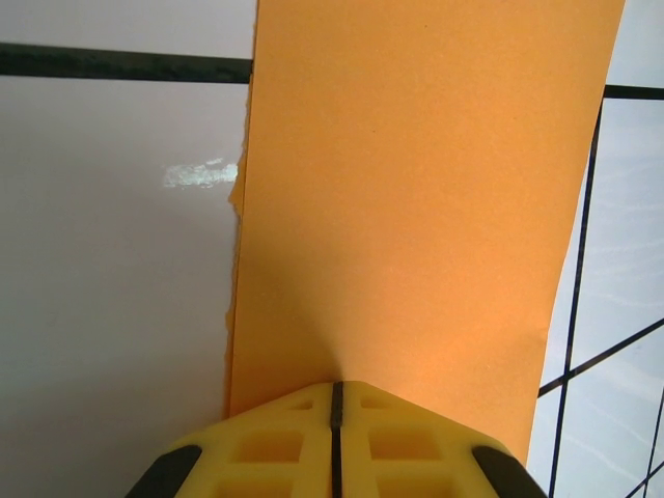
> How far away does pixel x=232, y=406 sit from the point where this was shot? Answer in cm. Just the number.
8.1
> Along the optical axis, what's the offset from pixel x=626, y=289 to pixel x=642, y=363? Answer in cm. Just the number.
2.5
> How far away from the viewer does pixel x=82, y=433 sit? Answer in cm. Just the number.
6.7
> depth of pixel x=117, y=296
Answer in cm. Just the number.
6.5
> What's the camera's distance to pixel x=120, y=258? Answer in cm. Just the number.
6.5
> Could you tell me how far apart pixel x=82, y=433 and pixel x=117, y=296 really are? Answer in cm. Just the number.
2.4
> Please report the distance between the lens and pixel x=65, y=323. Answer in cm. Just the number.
6.2
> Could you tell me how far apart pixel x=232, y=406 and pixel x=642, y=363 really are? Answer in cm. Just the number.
19.9
